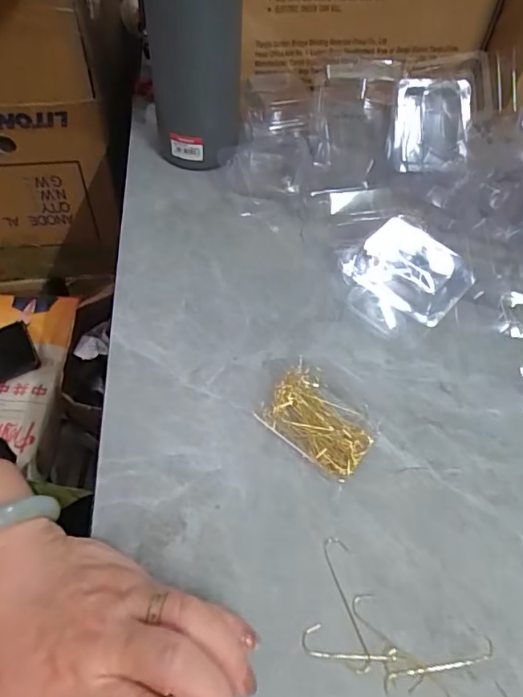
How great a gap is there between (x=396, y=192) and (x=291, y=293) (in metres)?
0.17

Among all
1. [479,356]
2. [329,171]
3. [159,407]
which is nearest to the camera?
[159,407]

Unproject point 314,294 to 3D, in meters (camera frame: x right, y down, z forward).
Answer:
(0.044, -0.047, 0.424)

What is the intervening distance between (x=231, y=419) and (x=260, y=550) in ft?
0.27

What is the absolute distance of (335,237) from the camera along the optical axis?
0.45m

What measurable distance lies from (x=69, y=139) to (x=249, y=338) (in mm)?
415

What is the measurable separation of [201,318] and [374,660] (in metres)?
0.24

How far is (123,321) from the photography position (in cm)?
39.4

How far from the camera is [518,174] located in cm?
46.7

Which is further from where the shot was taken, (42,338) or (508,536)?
(42,338)

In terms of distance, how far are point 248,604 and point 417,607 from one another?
93 mm

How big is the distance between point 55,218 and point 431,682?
0.69 metres

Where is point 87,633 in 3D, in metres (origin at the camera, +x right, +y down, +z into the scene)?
(-0.077, 0.124, 0.248)

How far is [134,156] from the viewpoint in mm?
517

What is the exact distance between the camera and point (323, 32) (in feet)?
1.57

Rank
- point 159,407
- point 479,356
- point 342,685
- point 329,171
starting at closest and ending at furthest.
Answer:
point 342,685
point 159,407
point 479,356
point 329,171

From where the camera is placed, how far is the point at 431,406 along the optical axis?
0.37 metres

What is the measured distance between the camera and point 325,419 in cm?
34.7

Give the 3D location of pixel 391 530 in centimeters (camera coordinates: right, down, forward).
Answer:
(7.8, 10.6, 32.3)

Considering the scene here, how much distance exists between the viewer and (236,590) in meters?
0.30

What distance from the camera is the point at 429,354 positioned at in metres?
0.40

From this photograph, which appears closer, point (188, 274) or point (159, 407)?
point (159, 407)

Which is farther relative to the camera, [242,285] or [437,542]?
[242,285]
